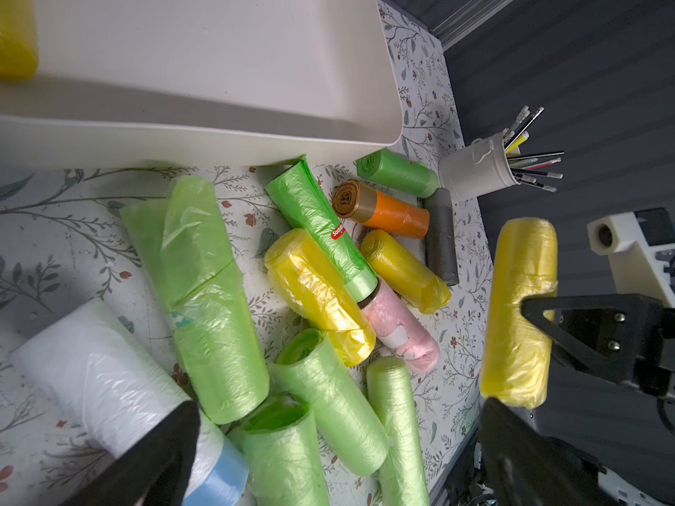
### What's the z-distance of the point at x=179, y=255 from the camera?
about 7in

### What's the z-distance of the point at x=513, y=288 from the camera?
about 10in

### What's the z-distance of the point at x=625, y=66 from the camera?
about 19in

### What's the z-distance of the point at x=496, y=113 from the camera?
about 25in

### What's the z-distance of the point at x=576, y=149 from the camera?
about 22in

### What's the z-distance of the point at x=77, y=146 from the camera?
about 6in

